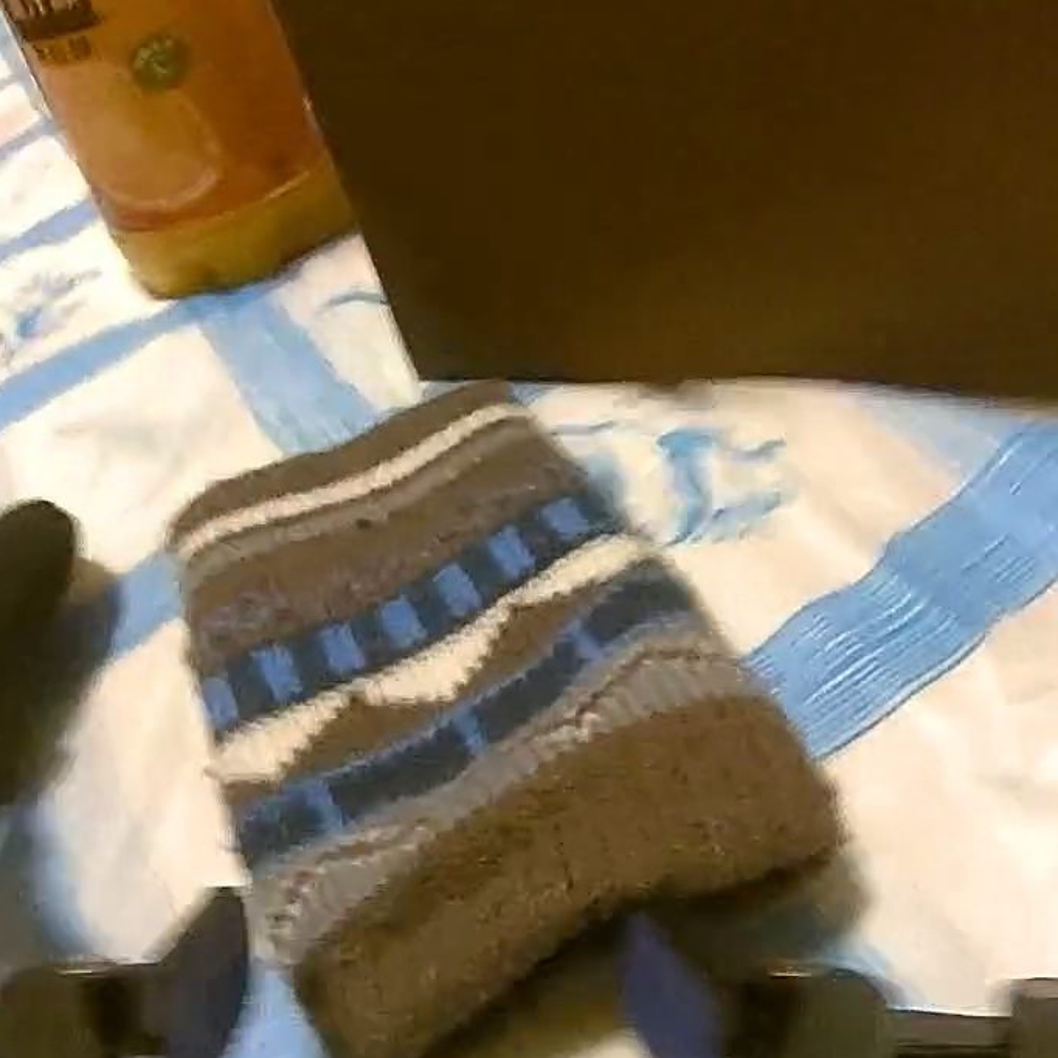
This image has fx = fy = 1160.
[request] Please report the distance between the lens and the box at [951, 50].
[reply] It's roughly 175 millimeters from the lens.
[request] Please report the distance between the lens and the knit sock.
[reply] It's roughly 182 millimeters from the lens.
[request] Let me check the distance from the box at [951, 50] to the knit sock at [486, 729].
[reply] About 147 millimeters, straight-line.
